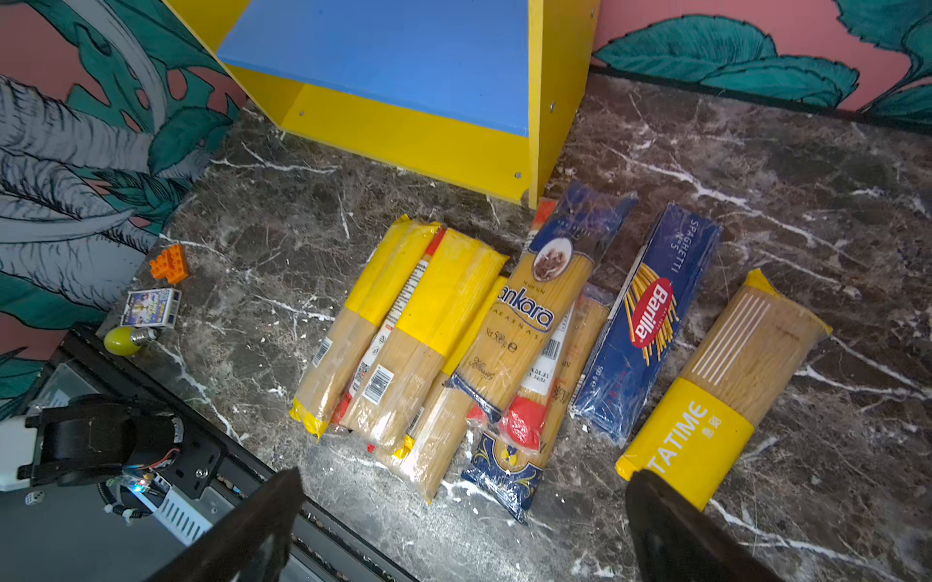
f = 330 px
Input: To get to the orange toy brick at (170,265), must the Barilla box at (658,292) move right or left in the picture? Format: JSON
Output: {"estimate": "left"}
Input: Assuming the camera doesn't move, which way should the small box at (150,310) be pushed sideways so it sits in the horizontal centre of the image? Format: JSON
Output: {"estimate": "right"}
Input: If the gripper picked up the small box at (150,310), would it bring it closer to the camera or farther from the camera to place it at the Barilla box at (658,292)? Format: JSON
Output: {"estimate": "closer"}
